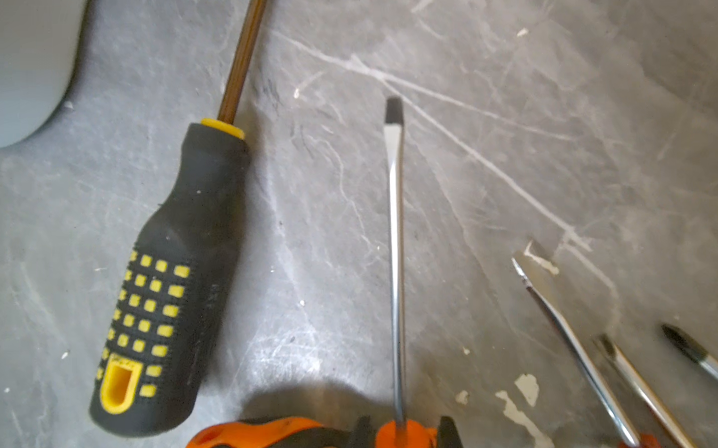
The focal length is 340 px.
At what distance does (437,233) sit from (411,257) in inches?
0.46

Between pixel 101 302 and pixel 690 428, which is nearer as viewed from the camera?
pixel 690 428

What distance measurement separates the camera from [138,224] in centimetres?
13.6

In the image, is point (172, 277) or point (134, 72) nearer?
point (172, 277)

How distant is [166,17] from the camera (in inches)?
5.35

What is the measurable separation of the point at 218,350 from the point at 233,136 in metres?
0.07

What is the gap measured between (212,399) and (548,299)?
4.85 inches

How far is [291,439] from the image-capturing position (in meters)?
0.10

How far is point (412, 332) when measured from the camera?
0.367ft

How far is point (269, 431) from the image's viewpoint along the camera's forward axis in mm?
106

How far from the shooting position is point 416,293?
4.42 inches

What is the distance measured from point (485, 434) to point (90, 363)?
149 mm

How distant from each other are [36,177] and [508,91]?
179mm

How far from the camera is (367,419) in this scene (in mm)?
90

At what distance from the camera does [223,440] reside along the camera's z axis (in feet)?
0.35

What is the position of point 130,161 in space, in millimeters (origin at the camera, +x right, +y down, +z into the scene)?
(-84, -21, 137)

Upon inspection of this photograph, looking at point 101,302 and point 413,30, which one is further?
point 101,302

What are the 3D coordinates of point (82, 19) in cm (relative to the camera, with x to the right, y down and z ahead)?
(-10.2, -7.1, 14.2)

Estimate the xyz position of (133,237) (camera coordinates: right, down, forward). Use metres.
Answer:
(-0.084, 0.005, 0.136)

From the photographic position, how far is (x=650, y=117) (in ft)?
0.32

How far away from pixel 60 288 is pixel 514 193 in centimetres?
17.3
